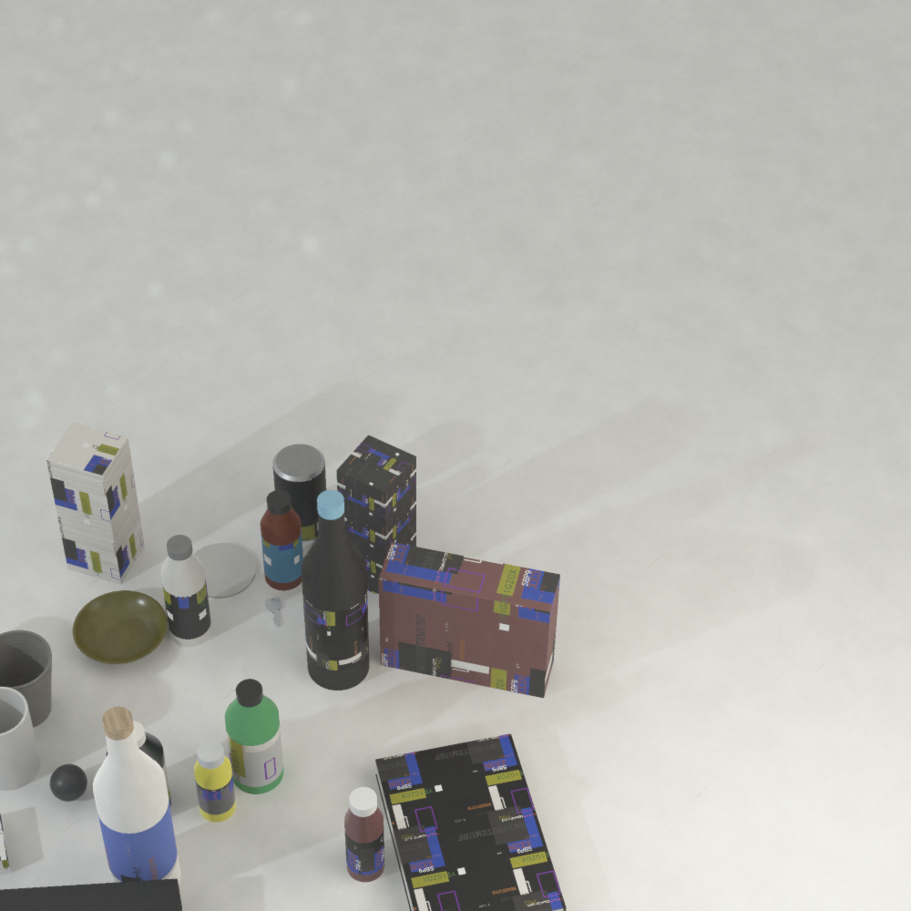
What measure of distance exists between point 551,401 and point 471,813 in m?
0.711

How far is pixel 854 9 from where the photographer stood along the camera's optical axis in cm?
344.6

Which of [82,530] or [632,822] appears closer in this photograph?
[632,822]

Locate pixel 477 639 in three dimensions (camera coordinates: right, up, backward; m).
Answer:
(0.026, -0.218, -2.354)

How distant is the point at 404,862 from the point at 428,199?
3.970 feet

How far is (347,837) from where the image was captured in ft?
7.141

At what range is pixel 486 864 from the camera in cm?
220.7

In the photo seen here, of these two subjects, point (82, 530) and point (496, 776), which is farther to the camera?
point (82, 530)

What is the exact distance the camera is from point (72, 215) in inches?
119.31

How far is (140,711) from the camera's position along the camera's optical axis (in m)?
2.385

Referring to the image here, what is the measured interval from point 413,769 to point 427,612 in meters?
0.184

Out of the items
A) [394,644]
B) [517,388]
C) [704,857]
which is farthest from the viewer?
[517,388]

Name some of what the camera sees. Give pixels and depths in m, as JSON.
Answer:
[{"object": "cup", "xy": [27, 670], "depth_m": 2.383}]

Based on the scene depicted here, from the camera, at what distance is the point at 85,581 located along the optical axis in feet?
8.282

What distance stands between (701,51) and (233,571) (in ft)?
4.463

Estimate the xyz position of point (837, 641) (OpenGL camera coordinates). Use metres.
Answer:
(0.476, -0.232, -2.472)

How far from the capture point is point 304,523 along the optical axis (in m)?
2.546

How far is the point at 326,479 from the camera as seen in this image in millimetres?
2653
